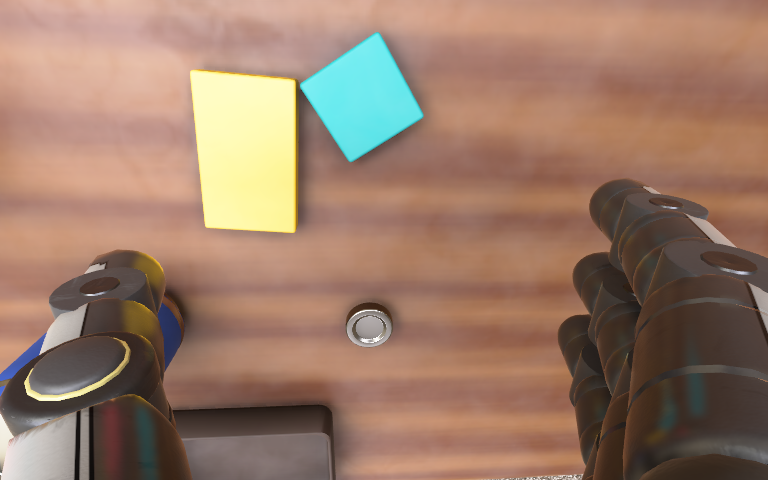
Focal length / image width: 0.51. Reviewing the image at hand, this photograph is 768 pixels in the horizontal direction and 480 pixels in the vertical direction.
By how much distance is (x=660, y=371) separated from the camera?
0.198 feet

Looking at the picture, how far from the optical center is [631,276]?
0.105 metres

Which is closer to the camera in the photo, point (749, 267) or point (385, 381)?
point (749, 267)

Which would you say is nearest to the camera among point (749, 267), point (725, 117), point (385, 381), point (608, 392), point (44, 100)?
point (749, 267)

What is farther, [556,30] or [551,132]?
[551,132]

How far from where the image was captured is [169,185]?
9.64 inches

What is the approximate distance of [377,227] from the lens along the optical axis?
0.266 meters

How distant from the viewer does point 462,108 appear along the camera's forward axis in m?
0.237

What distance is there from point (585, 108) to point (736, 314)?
20.9 cm

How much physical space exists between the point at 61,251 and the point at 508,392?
0.345m

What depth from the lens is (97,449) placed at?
0.071m

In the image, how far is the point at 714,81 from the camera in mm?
240

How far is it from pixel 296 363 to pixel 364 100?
20.3 centimetres

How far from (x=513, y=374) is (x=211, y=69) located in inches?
12.08

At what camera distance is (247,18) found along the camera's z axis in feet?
0.690

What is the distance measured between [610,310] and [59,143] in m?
0.290

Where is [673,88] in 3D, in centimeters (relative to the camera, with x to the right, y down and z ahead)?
(17.4, -9.1, 24.0)

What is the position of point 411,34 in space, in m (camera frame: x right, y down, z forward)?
(0.015, -0.112, 0.219)

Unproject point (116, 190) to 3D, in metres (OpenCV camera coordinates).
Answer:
(-0.163, -0.030, 0.244)

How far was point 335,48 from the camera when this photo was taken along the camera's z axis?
8.62 inches

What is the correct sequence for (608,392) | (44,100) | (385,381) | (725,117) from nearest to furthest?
(608,392) → (44,100) → (725,117) → (385,381)

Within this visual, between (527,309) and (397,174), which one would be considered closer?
(397,174)
